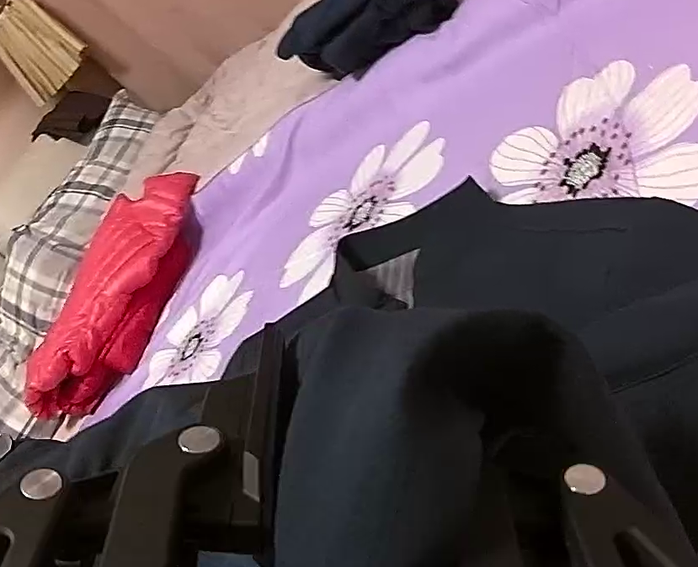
The spot at column 585, row 477 is at a depth of 0.074 m.
The spot at column 237, row 269 is at a depth of 0.806 m.
The spot at column 115, row 236 is at a depth of 0.964 m.
The spot at column 455, row 349 is at a depth of 0.090 m.
The spot at column 12, row 353 is at a depth of 1.054 m.
